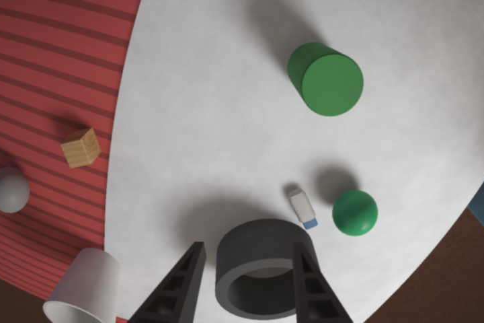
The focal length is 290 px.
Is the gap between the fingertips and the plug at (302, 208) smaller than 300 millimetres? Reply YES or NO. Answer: YES.
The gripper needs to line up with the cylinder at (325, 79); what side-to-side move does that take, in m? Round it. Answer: 0.04 right
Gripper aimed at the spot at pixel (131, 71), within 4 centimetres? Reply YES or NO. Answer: NO.
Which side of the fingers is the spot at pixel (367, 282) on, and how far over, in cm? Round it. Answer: 13 right
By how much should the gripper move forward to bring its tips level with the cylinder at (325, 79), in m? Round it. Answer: 0.06
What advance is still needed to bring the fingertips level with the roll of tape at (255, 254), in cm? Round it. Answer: 8
